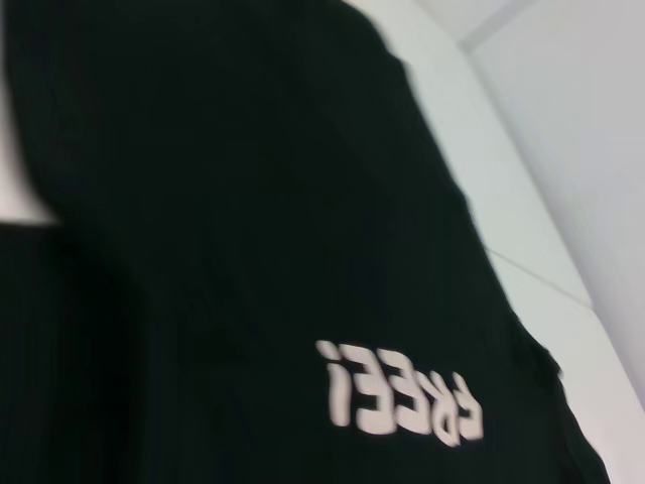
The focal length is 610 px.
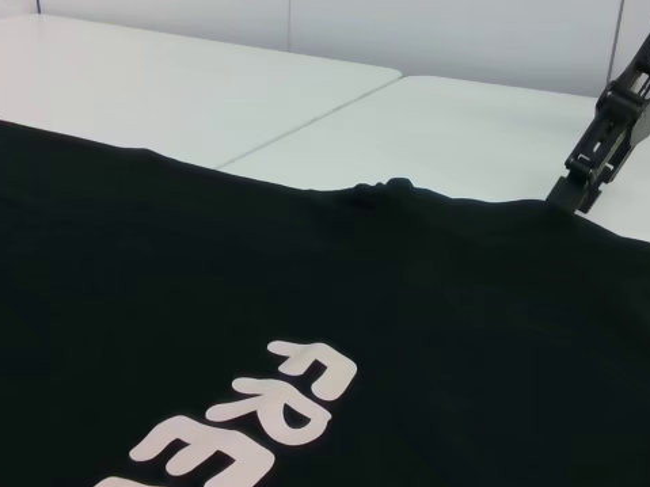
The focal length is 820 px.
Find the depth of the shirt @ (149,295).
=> Maybe 43.8 centimeters.
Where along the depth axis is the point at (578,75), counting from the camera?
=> Its depth is about 85.8 centimeters.
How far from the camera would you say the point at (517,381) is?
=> That's 37.5 centimeters.
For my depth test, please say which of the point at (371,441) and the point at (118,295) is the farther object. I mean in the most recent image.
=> The point at (118,295) sits farther back.
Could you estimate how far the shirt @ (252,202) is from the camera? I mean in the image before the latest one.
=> It's about 36.9 centimeters away.
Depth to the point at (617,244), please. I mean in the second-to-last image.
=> Estimated at 94.9 centimeters.
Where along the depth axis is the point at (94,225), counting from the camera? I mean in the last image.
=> Roughly 51.4 centimeters.
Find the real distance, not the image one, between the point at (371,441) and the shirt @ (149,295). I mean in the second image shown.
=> It's about 16.1 centimeters.
